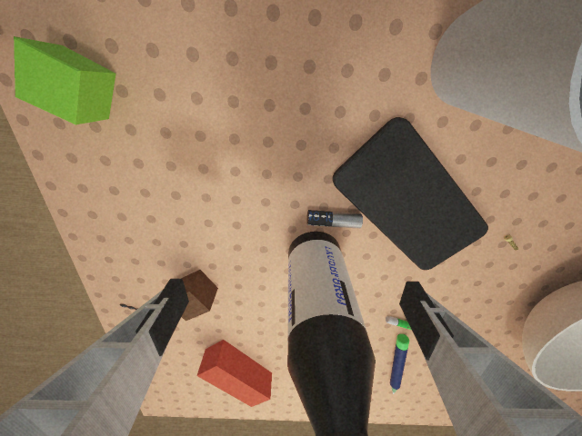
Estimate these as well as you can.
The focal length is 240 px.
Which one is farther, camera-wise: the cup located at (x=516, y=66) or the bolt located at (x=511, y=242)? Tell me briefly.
Looks like the bolt.
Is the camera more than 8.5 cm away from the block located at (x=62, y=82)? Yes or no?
Yes
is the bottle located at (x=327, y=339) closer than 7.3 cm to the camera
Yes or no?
No
